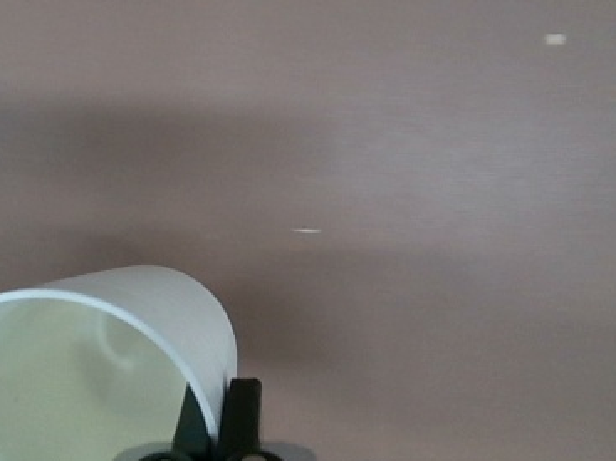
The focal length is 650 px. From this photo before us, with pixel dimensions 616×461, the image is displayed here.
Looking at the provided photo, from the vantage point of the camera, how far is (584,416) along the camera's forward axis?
0.283 metres

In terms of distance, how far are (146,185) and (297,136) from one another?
66mm

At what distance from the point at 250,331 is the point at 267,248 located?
35 millimetres

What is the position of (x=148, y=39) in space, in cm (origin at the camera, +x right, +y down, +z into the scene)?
(-6.6, -7.9, 25.9)

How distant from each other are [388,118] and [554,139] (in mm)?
69

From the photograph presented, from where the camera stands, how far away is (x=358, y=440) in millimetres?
280

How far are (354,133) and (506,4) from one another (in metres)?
0.081

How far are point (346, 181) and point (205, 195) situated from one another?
58 millimetres

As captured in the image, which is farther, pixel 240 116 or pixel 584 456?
pixel 584 456

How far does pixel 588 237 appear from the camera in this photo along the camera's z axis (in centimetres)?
27.5

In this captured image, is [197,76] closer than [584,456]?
Yes

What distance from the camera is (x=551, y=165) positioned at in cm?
27.1

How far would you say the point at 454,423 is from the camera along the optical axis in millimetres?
281

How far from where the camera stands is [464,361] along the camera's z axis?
278mm

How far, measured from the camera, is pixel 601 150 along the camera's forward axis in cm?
27.1

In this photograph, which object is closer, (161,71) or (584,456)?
(161,71)

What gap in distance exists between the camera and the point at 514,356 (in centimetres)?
27.9

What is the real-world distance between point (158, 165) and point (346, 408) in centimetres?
12.8

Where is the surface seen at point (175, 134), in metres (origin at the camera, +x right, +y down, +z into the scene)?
(-0.055, -0.040, 0.264)

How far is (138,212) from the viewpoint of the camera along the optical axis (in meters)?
0.267

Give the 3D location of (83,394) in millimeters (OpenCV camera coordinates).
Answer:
(-71, 52, 205)
